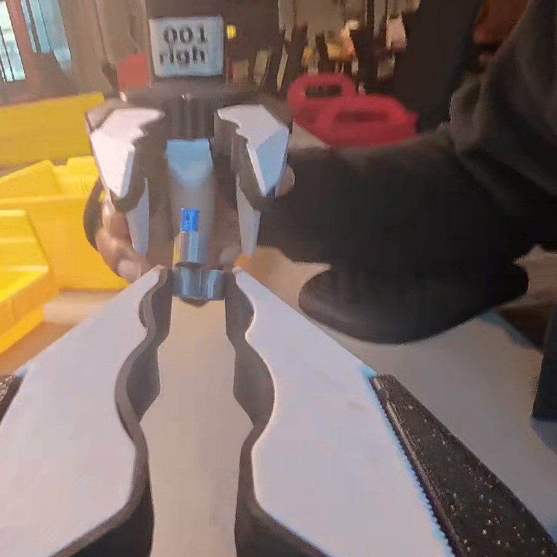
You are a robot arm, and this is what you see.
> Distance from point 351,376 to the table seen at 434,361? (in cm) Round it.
It comes to 29 cm.
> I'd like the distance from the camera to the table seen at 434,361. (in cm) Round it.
The depth is 37 cm.
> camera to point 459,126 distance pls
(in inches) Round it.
18 in, roughly.
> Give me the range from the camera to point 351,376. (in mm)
Maybe 98 mm.
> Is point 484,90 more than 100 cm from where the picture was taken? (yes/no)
No
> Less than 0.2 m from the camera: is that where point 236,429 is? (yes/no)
No
